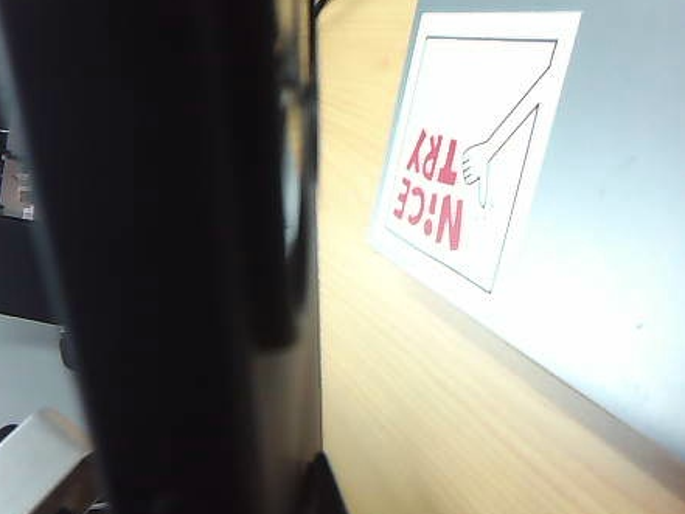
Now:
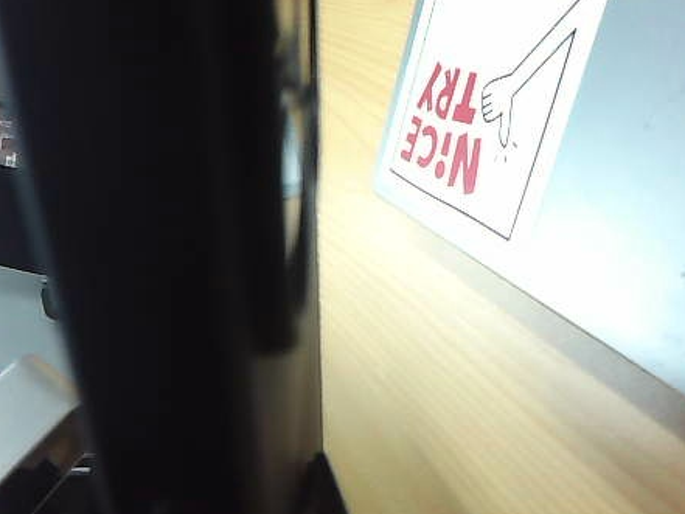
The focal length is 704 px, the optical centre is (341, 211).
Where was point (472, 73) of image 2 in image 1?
[453, 140]
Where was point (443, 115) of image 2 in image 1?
[429, 177]
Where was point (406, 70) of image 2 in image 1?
[395, 134]
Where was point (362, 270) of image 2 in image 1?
[364, 321]
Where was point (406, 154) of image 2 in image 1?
[398, 212]
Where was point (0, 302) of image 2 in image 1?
[19, 353]
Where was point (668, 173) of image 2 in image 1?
[622, 234]
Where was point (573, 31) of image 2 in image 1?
[537, 106]
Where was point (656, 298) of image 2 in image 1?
[617, 349]
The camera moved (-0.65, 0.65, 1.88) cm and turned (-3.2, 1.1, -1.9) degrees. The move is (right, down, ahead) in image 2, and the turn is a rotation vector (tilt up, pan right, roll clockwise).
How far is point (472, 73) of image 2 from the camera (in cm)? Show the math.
Same point in image 1: (453, 140)
Lens distortion: small
Corrected for the turn = (453, 140) rotated by (3.2, -1.1, 1.9) degrees = (443, 104)
Parallax in y = 104 - 73 = 31 px
Pixels from centre = 104 - 211 = -107 px
Depth = (focal length · move down - pixels from centre · move ahead) / parallax = (704 · 0.65 - (-107) · 1.88) / 31 = (457.6 - (-201.16)) / 31 = 658.76 / 31 = 21.3 cm
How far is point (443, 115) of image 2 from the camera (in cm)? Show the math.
Same point in image 1: (429, 177)
Lens distortion: small
Corrected for the turn = (429, 177) rotated by (3.2, -1.1, 1.9) degrees = (417, 140)
Parallax in x = 417 - 443 = -26 px
Pixels from centre = 417 - 341 = 76 px
Depth = (focal length · move right - pixels from centre · move ahead) / parallax = (704 · (-0.65) - 76 · 1.88) / (-26) = (-457.6 - 142.88) / (-26) = -600.48 / (-26) = 23.1 cm
